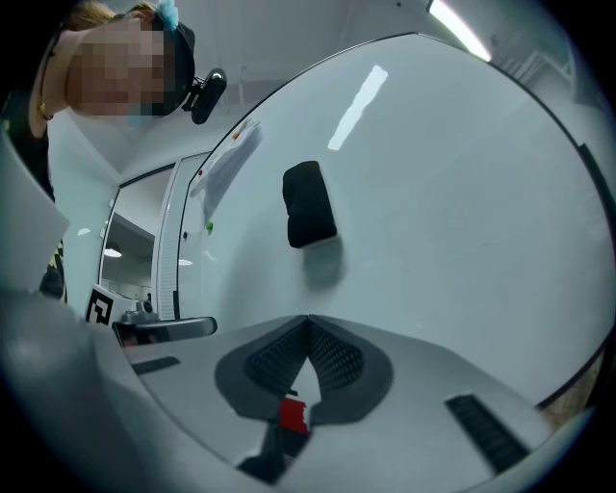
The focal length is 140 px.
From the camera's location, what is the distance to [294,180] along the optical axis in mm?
175

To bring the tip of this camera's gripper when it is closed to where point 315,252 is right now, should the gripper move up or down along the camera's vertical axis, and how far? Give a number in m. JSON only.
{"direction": "up", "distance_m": 0.043}

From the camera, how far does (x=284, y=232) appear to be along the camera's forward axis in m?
0.217

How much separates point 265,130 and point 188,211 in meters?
0.506

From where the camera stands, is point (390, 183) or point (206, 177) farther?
point (206, 177)

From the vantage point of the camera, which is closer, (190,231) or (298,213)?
(298,213)

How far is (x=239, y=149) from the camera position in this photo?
363 mm

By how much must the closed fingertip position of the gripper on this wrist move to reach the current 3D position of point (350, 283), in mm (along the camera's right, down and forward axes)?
(55, -9, 50)

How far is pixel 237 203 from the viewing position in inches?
12.01

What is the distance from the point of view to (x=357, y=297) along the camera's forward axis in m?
0.150

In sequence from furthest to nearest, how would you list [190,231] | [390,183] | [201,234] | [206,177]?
[190,231] → [201,234] → [206,177] → [390,183]

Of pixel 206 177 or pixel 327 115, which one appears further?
pixel 206 177

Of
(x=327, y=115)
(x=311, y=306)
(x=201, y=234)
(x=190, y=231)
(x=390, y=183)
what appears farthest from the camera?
(x=190, y=231)

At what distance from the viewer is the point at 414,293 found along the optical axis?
0.121 metres

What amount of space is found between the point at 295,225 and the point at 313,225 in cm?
2.1

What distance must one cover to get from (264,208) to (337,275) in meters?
0.174

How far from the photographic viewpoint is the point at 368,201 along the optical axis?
0.160 m

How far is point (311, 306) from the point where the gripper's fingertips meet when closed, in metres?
0.074

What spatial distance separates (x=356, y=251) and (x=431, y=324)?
110 millimetres

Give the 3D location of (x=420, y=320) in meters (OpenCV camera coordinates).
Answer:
(0.111, 0.075, 0.113)

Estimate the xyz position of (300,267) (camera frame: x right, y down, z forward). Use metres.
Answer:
(-0.009, 0.030, 0.192)

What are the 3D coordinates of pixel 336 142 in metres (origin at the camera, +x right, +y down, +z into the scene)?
(0.045, -0.157, 0.196)

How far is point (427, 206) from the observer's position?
0.125 meters

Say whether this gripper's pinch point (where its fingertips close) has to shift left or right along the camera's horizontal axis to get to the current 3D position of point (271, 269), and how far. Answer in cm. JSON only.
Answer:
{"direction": "left", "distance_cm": 4.8}

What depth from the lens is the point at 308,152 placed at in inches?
8.72

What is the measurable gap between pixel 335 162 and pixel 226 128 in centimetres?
185.3

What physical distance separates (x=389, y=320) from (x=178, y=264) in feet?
2.455
